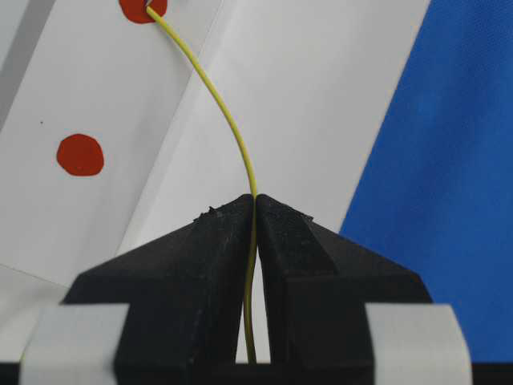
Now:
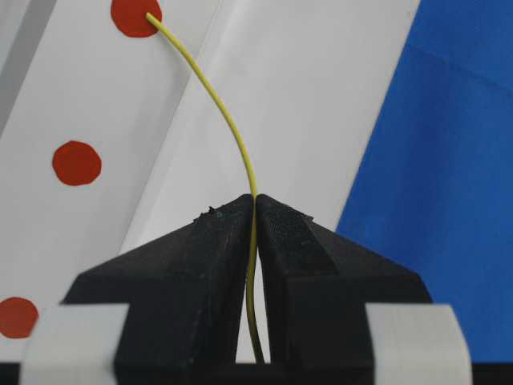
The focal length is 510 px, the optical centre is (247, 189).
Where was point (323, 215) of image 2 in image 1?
[374, 87]
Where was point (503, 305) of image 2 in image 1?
out of view
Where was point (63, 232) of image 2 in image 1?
[128, 71]
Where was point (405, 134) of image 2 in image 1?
[456, 12]
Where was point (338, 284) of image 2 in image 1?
on the gripper
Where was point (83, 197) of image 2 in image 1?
[148, 37]
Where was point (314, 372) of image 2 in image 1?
on the gripper
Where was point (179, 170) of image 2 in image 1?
[235, 32]
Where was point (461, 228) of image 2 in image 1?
[508, 111]
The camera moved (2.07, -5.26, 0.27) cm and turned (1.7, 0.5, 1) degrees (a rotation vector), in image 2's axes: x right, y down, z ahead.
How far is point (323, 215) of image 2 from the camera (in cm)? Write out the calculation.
In image 1: (374, 87)
Lens distortion: small
Without the rotation = (374, 87) rotated by (-1.7, -0.5, -1) degrees = (367, 101)
Shift in y = 101 - 215 = -114 px
Pixels from centre = 101 - 189 = -88 px
Depth = (focal length * move down - pixels from centre * move ahead) / shift = (510 * (-5.26) - (-88) * 0.27) / (-114) = (-2682.6 - (-23.76)) / (-114) = -2658.84 / (-114) = 23.3 cm
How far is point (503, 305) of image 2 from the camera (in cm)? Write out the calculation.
In image 1: out of view, so can't triangulate
Depth ≈ 25.6 cm
